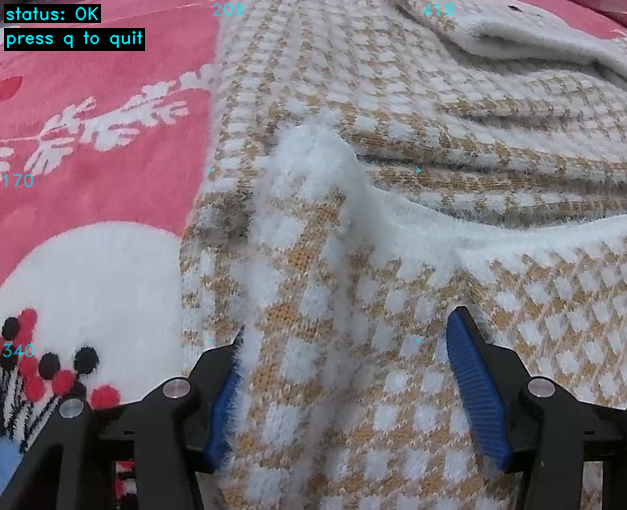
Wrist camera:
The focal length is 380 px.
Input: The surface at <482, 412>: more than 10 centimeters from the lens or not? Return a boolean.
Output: false
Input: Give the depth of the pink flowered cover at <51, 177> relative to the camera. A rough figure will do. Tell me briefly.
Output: 16 centimeters, roughly.
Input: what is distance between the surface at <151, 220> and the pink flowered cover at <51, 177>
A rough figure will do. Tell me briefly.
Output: About 7 centimeters, straight-line.
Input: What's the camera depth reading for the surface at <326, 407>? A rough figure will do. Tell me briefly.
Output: 9 centimeters from the camera.
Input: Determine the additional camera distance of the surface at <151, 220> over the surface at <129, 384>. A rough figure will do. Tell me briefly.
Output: Around 4 centimeters, I think.
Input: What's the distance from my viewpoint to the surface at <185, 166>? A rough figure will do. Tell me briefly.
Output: The depth is 16 centimeters.
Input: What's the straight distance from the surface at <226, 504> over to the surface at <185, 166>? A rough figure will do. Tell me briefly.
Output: Roughly 14 centimeters in a straight line.
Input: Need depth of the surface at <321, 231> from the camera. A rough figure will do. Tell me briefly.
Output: Roughly 9 centimeters from the viewpoint.
